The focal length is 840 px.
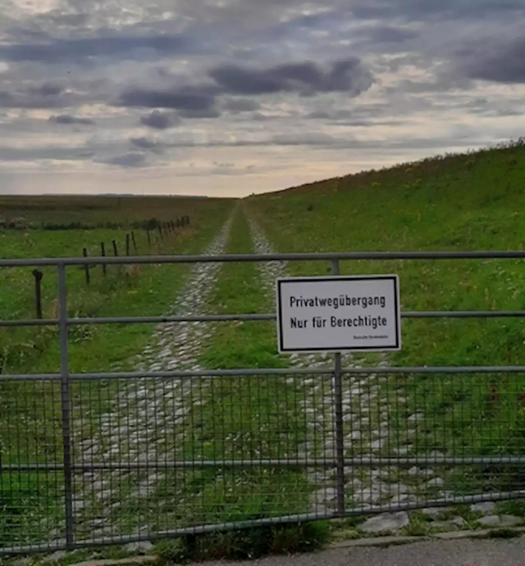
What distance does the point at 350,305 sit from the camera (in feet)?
15.6

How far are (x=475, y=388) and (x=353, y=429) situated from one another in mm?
828

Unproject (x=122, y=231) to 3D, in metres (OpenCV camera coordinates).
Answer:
(-7.03, -2.59, 42.28)

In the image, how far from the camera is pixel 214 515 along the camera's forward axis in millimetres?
4902

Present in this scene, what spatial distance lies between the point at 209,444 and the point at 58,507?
41.2 inches

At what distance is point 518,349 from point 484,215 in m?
14.6

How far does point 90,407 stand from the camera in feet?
16.3

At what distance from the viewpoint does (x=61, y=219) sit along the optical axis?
162ft

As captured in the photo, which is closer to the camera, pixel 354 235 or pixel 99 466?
pixel 99 466

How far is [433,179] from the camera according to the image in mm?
34219

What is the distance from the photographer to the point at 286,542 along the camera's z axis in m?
4.73

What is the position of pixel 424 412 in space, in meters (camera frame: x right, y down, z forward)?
(1.02, 0.81, 5.28)

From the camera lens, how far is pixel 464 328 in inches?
399

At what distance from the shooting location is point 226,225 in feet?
145

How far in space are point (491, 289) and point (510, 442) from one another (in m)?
6.55

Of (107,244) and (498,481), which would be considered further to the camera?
(107,244)

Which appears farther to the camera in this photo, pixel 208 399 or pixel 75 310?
pixel 75 310

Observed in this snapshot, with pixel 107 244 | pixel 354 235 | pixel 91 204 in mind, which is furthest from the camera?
pixel 91 204

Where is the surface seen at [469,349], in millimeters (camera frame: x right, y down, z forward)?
(2253, 721, 9195)

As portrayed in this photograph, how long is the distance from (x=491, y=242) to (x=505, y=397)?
1313 centimetres

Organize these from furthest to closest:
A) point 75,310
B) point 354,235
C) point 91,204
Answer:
point 91,204 > point 354,235 > point 75,310

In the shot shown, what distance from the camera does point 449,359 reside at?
8992 millimetres

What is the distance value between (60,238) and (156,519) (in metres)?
33.5
